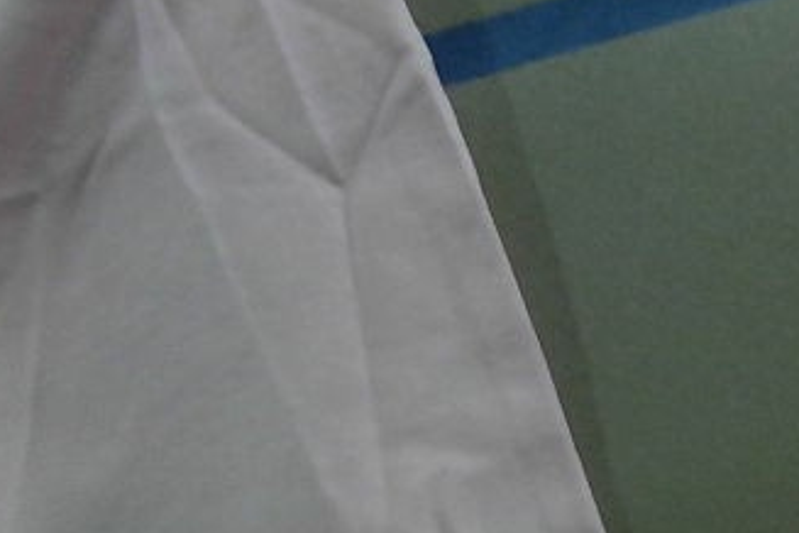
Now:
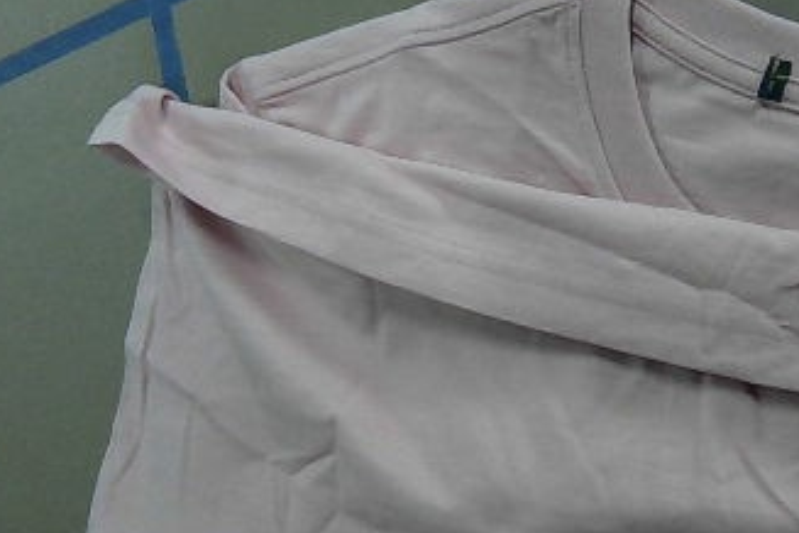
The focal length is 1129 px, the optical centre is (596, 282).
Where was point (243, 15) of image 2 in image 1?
out of view
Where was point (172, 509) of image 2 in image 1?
out of view
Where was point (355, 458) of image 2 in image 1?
out of view
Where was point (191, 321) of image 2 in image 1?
out of view
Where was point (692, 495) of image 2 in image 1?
out of view
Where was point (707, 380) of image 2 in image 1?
out of view
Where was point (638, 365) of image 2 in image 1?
out of view
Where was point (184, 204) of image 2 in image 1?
out of view
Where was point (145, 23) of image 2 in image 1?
out of view
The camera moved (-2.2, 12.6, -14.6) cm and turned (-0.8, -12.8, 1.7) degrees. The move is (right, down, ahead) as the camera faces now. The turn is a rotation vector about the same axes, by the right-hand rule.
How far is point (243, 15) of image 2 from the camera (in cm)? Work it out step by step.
Same point in image 1: out of view, so can't triangulate
Estimated depth ≈ 40.1 cm
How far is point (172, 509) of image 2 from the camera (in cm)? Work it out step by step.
Same point in image 1: out of view, so can't triangulate
Estimated depth ≈ 39.9 cm
